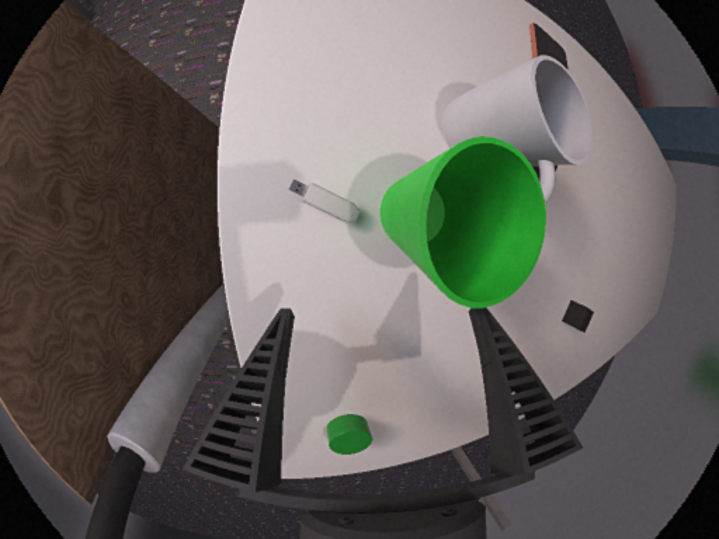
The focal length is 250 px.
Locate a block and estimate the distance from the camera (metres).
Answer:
(577, 316), 0.246 metres

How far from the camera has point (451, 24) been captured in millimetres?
141

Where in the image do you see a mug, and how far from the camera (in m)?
(523, 117), 0.094 m

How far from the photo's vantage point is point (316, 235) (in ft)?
0.567

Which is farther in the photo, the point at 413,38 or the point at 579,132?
the point at 413,38

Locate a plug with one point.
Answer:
(326, 201)

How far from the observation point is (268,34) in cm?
12.1

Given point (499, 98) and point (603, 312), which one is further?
point (603, 312)

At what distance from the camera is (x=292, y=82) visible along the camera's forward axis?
0.454 feet

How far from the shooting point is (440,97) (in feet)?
0.531

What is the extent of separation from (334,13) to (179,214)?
0.650m

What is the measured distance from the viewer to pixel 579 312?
0.246 metres

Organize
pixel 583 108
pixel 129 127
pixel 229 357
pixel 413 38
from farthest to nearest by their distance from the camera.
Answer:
pixel 229 357, pixel 129 127, pixel 413 38, pixel 583 108

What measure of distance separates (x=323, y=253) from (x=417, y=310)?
9.4 centimetres

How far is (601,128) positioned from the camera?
0.685 feet

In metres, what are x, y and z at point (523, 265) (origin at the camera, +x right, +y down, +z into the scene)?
(0.088, -0.002, 0.114)

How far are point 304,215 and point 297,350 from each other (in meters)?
0.108

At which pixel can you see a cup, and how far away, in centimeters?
(469, 221), 15.9 centimeters

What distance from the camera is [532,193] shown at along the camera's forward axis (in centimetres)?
10.3

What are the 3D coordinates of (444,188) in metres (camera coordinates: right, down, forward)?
(0.062, -0.059, 0.168)

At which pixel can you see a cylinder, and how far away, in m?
[348, 434], 0.202 m
